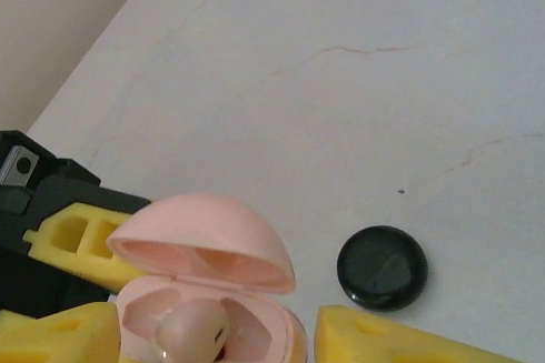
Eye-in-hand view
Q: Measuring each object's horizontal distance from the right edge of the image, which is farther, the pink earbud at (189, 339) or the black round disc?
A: The pink earbud.
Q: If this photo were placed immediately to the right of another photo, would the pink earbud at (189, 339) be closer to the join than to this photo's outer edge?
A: Yes.
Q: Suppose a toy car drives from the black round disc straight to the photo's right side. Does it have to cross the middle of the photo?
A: No.
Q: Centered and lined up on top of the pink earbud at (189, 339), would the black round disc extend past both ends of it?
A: Yes.
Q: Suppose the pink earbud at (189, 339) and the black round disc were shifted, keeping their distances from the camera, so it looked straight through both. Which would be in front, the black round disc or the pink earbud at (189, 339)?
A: The pink earbud.
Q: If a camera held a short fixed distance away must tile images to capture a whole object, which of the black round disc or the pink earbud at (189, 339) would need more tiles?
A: The black round disc.
